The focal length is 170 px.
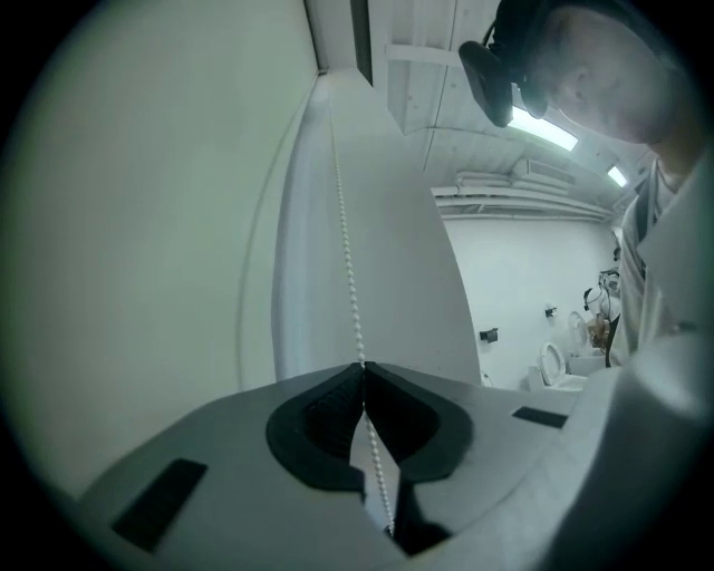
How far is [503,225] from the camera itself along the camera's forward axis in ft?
5.920

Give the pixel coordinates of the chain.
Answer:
(348, 257)

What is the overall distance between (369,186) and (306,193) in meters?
0.097

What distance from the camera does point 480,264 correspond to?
1.706 metres

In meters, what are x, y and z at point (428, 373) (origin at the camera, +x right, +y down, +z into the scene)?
(0.071, 0.091, 0.153)

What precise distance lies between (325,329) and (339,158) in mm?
273

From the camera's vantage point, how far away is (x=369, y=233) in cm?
20.1

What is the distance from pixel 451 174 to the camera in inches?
62.81

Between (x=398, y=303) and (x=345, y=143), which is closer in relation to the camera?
(x=398, y=303)

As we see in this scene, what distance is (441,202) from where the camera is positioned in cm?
158.2

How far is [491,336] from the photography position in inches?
55.93

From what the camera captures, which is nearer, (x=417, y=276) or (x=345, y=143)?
(x=417, y=276)

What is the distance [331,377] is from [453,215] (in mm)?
2250

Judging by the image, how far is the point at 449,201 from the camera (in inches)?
61.62

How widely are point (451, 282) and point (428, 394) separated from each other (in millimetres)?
140

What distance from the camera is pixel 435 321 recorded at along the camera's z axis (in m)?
0.166

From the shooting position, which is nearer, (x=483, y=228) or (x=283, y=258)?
(x=283, y=258)

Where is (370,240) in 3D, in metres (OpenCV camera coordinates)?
(0.015, -0.053, 0.199)
